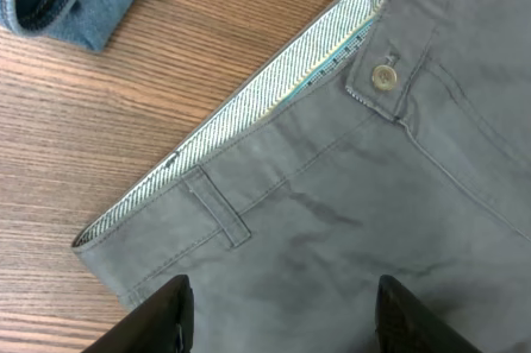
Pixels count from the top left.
**Question:** Suppose you stand behind the camera facing the same way. Which shoulder, right or left, is the button near column 383, row 74 closer to?
**Answer:** Right.

**Question:** Assuming grippers parked at each side edge of the image and the closer one picks things up, will the left gripper pick up the grey cloth near column 470, row 182?
**Answer:** No.

